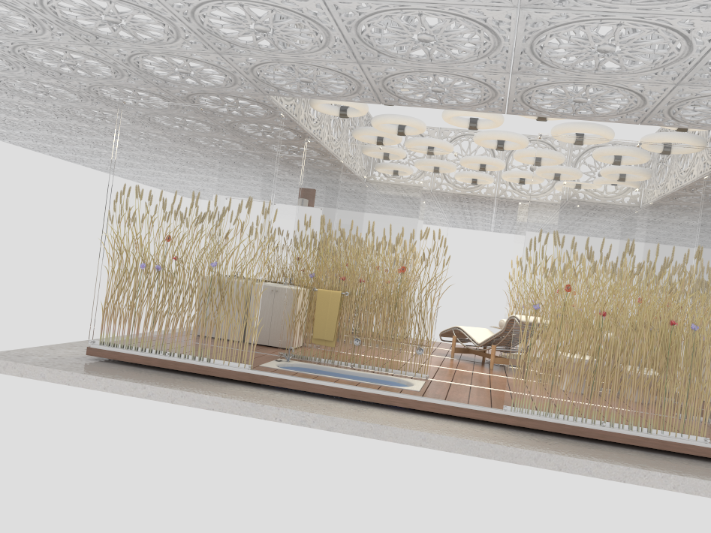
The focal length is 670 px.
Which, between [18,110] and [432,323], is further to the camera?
[18,110]

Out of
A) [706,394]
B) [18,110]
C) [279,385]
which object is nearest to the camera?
[706,394]

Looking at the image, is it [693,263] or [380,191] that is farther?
[380,191]

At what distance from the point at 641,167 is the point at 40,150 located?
12.2m

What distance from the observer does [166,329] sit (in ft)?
22.5

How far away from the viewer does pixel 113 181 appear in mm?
7010

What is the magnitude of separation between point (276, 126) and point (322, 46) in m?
1.67

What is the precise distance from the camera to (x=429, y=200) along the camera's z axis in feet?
25.0

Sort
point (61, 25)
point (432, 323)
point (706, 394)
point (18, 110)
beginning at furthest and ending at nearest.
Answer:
point (18, 110), point (432, 323), point (706, 394), point (61, 25)

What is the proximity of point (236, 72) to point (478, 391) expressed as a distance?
4094mm

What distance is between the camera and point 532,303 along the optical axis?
6.15 meters

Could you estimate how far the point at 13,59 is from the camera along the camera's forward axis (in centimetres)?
673

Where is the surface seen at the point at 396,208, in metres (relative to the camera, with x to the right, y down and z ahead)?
(0.47, -0.67, 7.69)

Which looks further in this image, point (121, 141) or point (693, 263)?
point (121, 141)

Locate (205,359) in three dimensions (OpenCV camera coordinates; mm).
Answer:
(-1523, 941, 6751)

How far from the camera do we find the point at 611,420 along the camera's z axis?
5989 mm

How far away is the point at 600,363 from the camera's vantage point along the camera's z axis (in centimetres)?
602

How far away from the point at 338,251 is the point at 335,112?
5.83 ft

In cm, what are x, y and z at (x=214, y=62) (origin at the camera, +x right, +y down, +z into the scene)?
(-125, -181, 593)

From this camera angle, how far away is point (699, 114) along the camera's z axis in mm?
5606

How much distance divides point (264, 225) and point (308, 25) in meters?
2.41

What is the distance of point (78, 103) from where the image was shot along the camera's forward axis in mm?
8506

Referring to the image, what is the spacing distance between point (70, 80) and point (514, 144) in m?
5.46
